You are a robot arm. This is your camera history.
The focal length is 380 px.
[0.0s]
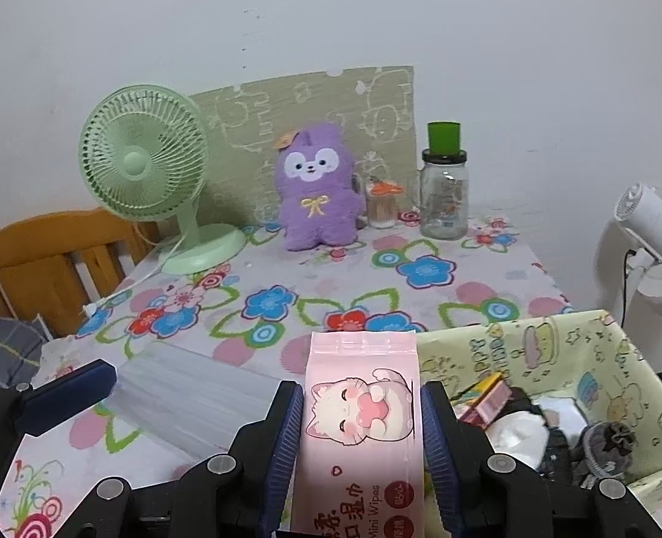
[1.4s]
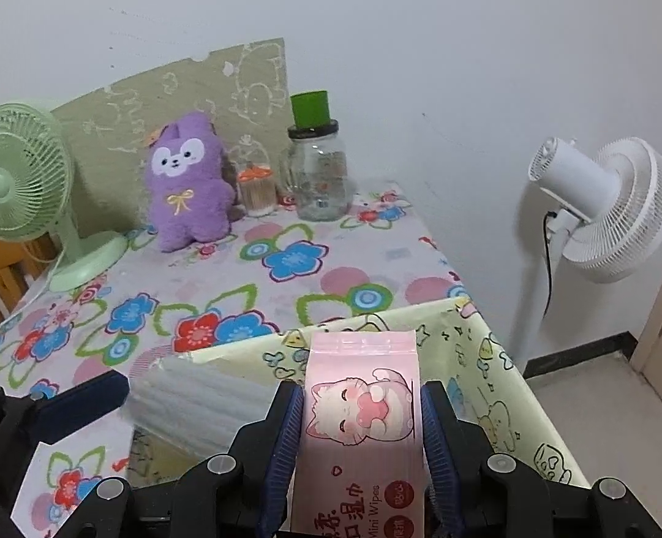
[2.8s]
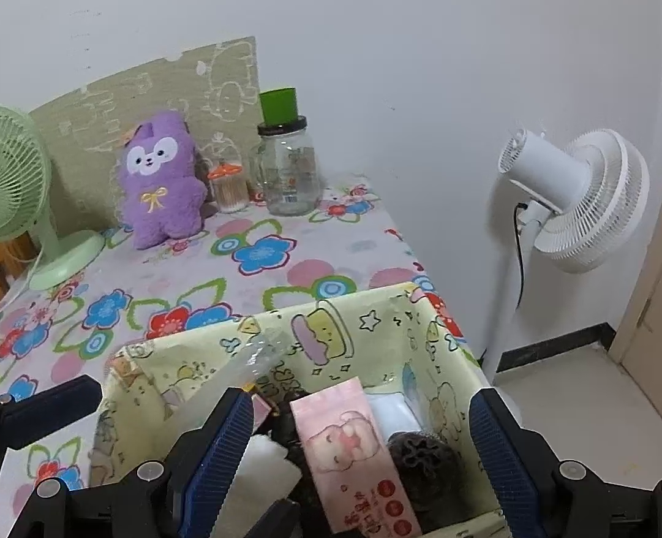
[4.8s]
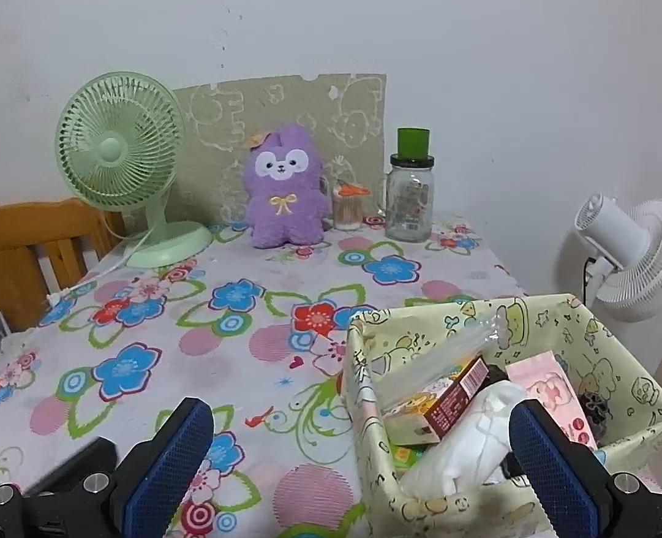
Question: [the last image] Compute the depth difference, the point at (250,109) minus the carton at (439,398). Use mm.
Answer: 446

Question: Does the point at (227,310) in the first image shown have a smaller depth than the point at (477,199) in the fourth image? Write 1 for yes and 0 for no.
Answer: 1

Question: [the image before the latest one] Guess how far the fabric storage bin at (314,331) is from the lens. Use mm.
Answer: 224

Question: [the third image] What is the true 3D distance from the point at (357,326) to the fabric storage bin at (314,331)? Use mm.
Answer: 26

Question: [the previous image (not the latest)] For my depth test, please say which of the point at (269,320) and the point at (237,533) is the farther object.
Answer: point at (269,320)

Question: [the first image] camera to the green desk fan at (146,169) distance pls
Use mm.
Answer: 482

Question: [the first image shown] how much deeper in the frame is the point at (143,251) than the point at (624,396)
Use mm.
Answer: 558

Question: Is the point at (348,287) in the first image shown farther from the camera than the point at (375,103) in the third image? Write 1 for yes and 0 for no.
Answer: 0

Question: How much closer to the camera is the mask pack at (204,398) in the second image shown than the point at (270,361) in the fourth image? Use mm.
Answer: 221

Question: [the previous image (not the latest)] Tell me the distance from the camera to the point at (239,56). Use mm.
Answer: 548

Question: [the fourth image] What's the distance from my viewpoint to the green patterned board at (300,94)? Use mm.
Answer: 646

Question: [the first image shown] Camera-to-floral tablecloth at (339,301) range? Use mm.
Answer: 479

